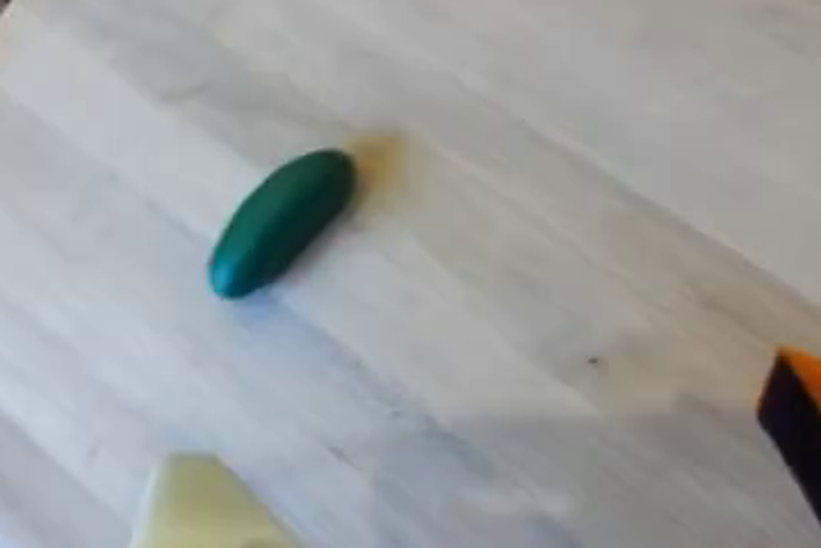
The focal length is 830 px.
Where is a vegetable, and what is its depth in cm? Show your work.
Pixel: (281, 220)
Edge pixels: (212, 290), (343, 154)
Apparent span = sqrt((343 - 212)**2 + (290 - 154)**2) = 189 px
Actual span ~ 9.3 cm
Depth = focal length * actual span / apparent span = 830 * 9.3 / 189 = 40.8 cm
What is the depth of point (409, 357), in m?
0.40
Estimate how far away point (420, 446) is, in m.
0.39
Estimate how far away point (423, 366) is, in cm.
39.7
